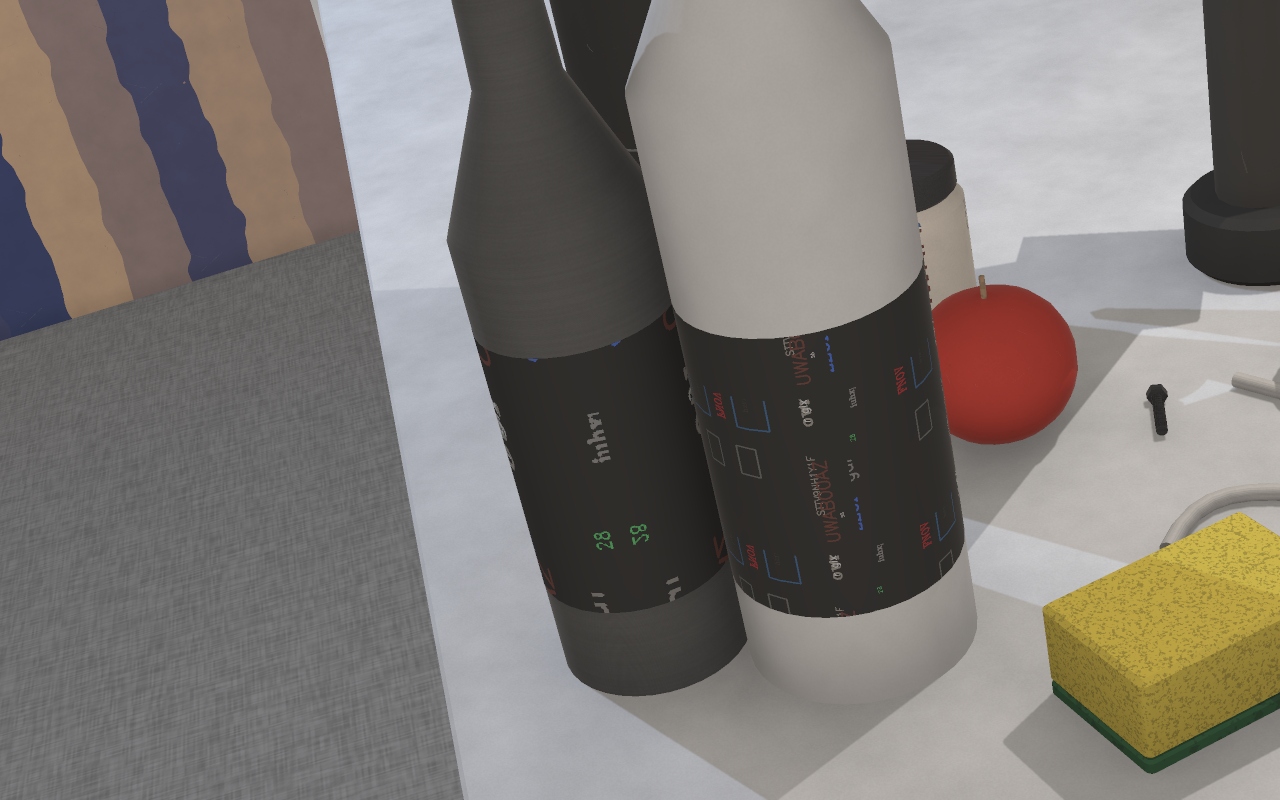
far object the sponge near x=1174, y=643 vs the bolt near x=1157, y=402	The bolt.
nearest to cam (pixel x=1218, y=121|pixel x=916, y=514)	Pixel x=916, y=514.
pixel x=541, y=554 depth from viewpoint	0.722 m.
